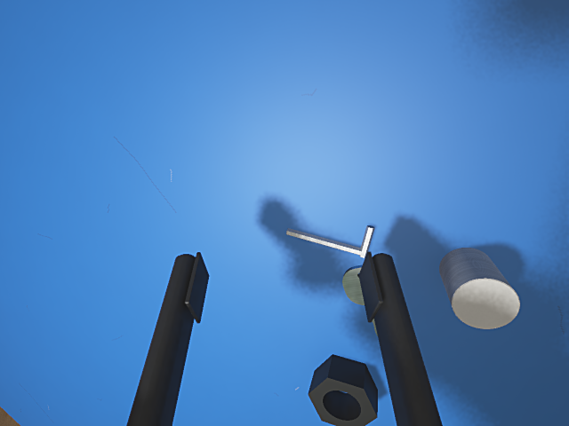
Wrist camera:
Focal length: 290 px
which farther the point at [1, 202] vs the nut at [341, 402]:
point at [1, 202]
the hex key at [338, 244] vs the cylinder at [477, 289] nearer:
cylinder
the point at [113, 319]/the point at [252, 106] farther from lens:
point at [113, 319]
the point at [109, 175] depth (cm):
22
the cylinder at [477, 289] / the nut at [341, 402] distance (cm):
13
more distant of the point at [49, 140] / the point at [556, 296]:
point at [49, 140]
